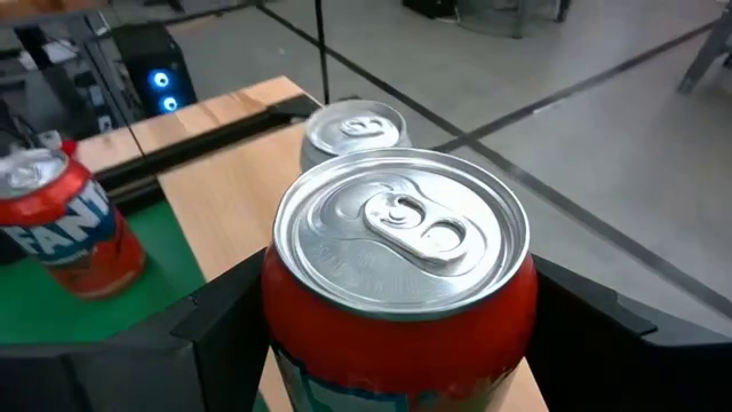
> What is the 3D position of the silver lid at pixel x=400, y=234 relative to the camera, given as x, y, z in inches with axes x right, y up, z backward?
(0.3, -0.2, -3.0)
